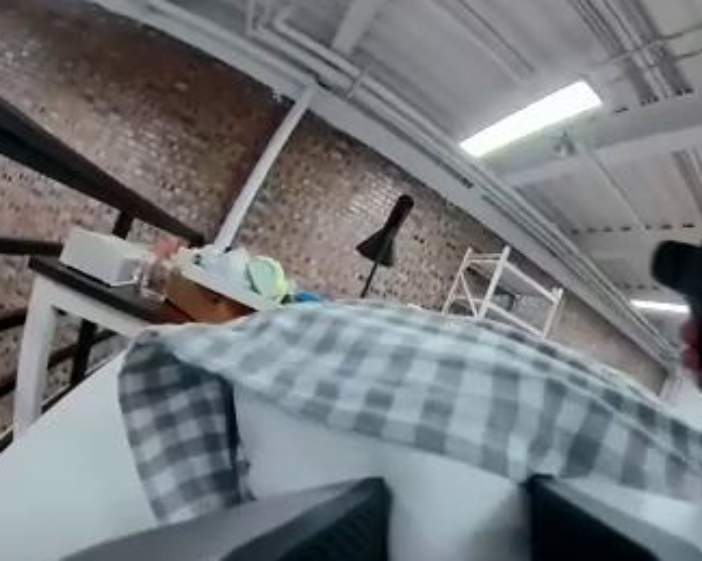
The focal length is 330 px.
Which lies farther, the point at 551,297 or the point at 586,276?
the point at 586,276

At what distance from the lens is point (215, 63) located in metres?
2.67

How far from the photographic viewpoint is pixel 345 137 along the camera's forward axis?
298.2 centimetres

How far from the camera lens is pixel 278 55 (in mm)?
2689

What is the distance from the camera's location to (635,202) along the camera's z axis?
2360 millimetres

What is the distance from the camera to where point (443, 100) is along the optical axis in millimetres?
2748

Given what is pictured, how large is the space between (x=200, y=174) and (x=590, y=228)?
13.349 ft

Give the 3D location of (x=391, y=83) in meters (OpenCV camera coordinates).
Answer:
(0.288, -1.853, 2.889)

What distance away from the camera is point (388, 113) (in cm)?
272.9

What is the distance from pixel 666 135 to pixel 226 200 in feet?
10.50

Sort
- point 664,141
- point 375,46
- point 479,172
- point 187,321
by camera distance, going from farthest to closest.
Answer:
point 479,172
point 375,46
point 664,141
point 187,321

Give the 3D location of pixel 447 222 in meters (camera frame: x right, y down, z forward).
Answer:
(0.970, -0.623, 3.277)

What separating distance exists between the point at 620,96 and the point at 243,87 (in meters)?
2.95

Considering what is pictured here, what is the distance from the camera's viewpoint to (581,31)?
142.0 centimetres

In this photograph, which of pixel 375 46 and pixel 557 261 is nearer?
pixel 375 46

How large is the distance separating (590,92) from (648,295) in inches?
151.71

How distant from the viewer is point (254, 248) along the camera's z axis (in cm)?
281.6

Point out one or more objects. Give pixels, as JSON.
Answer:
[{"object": "pillowcase", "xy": [460, 390]}, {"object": "red-brown brick wall", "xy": [46, 59]}]
